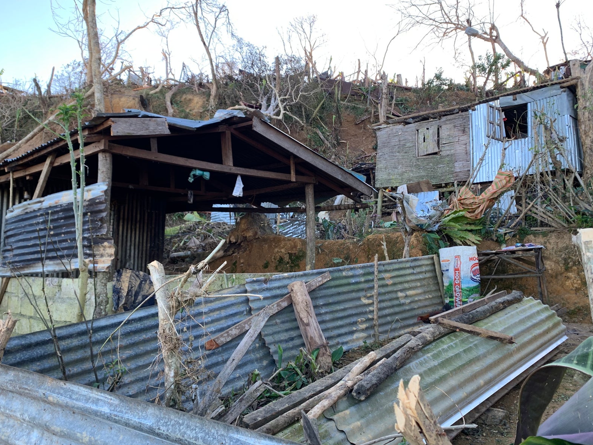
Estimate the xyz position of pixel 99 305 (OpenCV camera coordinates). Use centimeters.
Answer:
(-256, 108, 546)

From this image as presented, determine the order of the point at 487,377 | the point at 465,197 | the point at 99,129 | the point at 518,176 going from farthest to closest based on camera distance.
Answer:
1. the point at 518,176
2. the point at 465,197
3. the point at 99,129
4. the point at 487,377

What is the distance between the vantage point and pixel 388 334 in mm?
5517

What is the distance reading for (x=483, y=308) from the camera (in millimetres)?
5498

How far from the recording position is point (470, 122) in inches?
674

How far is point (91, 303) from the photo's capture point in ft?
18.0

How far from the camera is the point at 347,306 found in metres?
5.19

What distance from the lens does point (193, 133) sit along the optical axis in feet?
24.0

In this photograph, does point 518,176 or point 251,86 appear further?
point 251,86

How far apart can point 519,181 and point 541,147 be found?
2710mm

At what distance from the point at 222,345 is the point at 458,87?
87.4ft

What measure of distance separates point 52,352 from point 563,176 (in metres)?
10.6

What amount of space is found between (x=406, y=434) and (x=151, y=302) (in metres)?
5.61

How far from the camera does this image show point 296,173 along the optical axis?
9.24m

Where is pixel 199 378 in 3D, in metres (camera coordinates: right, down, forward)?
(-0.64, 1.02, 2.78)

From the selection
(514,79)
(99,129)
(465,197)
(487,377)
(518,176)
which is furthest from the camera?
(514,79)

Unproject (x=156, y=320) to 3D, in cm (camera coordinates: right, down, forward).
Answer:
(-114, 79, 343)

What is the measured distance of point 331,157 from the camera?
23.5 m

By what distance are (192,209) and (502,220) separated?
8.16 metres

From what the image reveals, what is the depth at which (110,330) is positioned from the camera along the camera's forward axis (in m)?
3.19

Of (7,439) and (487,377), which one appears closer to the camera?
(7,439)

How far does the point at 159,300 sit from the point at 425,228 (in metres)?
6.98

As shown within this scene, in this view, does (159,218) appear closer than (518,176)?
Yes
